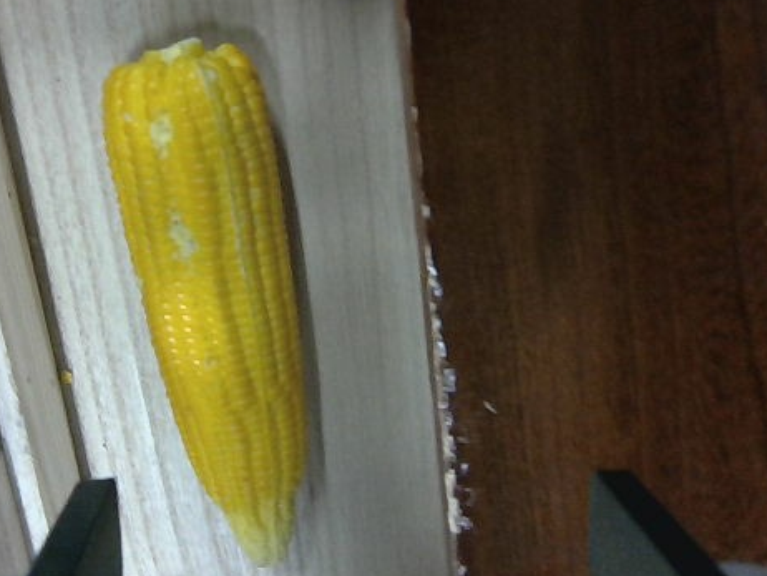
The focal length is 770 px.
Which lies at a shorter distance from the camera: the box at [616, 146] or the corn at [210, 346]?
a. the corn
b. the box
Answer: b.
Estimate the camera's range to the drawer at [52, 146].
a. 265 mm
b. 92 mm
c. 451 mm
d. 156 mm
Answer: a.
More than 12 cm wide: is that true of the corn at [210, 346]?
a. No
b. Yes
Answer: a.
